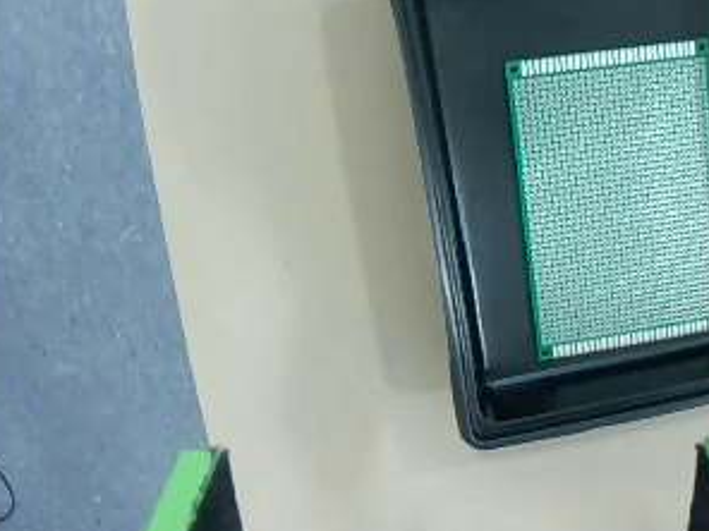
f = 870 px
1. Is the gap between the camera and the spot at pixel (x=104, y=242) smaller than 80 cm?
No.
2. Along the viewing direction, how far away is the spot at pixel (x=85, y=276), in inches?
Close to 49.6 in.
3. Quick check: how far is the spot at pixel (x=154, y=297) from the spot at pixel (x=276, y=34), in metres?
Around 1.010 m.
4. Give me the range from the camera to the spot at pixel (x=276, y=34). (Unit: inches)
It's roughly 12.0 in from the lens.
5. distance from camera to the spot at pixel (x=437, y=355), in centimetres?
The depth is 33.9 cm.
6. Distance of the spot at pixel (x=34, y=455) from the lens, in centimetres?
136.5 cm from the camera.
